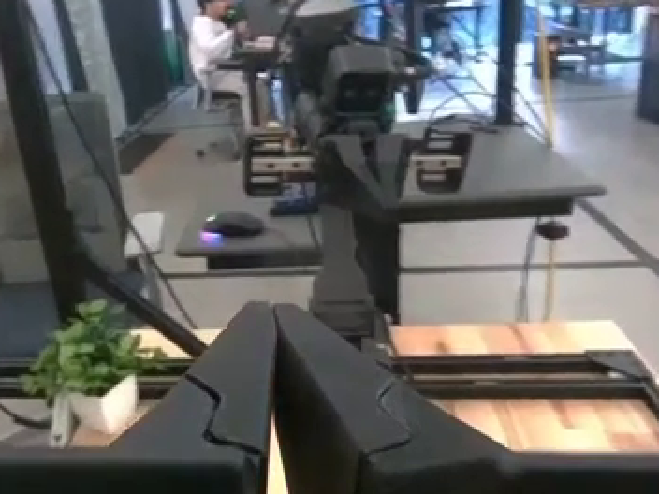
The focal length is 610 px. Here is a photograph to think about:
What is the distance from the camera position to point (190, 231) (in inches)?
48.85

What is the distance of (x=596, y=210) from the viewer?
12.274 feet

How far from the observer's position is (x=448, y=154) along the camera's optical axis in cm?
51.9

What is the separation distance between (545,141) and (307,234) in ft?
1.966

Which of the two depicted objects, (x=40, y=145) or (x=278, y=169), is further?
(x=40, y=145)

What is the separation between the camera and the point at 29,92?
66.2 cm

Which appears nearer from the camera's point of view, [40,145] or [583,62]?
[40,145]

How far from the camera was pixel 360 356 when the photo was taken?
0.279 feet

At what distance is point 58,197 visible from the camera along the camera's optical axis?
28.21 inches

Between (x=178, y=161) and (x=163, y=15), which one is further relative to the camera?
(x=163, y=15)

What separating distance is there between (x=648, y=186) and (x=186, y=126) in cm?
372.3

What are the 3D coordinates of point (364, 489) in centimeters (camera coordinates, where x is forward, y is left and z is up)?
(6.1, -0.3, -2.3)

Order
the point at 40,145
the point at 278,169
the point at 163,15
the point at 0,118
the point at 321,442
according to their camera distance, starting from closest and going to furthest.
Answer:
the point at 321,442
the point at 278,169
the point at 40,145
the point at 0,118
the point at 163,15

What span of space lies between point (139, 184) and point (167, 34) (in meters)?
2.522

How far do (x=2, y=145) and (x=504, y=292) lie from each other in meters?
2.184

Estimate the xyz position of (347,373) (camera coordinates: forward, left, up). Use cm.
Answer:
(7.9, -0.2, -1.6)

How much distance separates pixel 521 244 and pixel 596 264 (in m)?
0.375

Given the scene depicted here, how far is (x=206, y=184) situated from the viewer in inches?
163.23

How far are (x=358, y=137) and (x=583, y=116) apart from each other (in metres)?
5.628

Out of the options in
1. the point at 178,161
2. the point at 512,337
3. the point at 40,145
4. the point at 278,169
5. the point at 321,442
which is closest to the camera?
the point at 321,442

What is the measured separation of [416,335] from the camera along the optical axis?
0.988 metres

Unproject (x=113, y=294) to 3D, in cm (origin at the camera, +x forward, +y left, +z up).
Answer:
(77.4, 28.6, -6.4)

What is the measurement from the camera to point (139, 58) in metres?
5.850
